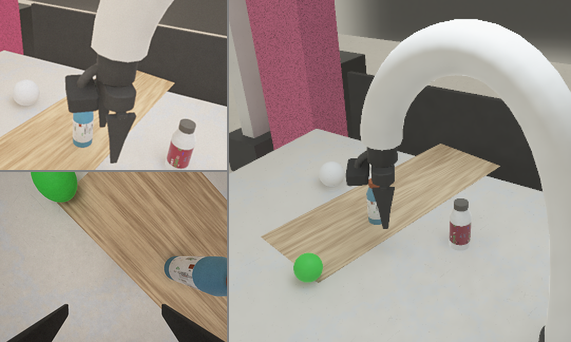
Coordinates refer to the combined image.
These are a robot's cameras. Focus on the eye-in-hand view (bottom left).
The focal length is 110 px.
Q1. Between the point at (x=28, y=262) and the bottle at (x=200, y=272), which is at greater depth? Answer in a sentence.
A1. Of the point at (x=28, y=262) and the bottle at (x=200, y=272), the one with the larger depth is the point at (x=28, y=262).

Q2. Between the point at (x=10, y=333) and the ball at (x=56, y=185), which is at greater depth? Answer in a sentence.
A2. Of the point at (x=10, y=333) and the ball at (x=56, y=185), the one with the larger depth is the point at (x=10, y=333).

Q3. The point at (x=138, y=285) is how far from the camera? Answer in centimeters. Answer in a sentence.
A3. Measured from the camera, the point at (x=138, y=285) is 18.6 centimeters away.

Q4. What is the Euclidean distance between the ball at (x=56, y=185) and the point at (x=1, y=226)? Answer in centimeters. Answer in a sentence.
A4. The actual distance between the ball at (x=56, y=185) and the point at (x=1, y=226) is close to 12.8 centimeters.

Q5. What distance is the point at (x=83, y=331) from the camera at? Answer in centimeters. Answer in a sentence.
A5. The distance between the lens and the point at (x=83, y=331) is 18.4 centimeters.

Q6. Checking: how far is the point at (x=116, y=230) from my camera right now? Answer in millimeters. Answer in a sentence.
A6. The z-distance from the camera to the point at (x=116, y=230) is 183 millimeters.

